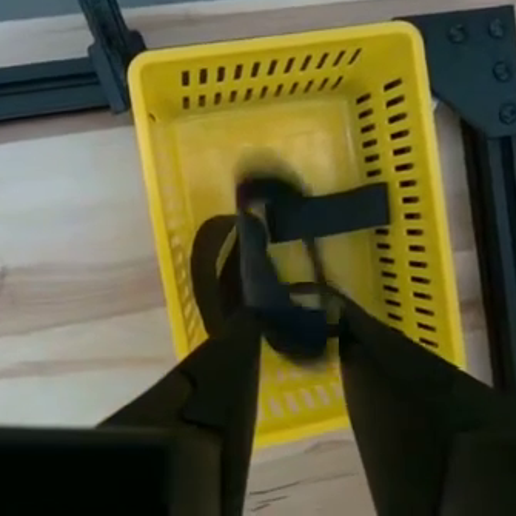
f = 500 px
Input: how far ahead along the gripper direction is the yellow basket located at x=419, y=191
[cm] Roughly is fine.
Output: 11 cm
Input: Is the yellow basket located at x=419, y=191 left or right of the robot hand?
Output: Right
